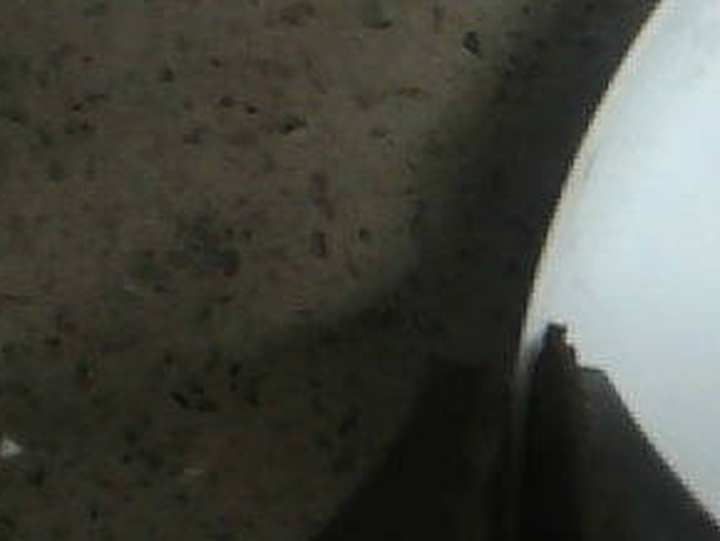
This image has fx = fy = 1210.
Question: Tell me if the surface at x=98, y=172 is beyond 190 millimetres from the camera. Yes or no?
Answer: no

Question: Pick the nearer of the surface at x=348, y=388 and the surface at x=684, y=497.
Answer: the surface at x=684, y=497

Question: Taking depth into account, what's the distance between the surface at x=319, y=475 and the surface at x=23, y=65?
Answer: 58 millimetres

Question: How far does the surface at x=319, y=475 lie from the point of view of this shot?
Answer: 145 millimetres

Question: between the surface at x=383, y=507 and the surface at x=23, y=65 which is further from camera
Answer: the surface at x=23, y=65

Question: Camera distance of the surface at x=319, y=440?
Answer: 145 millimetres

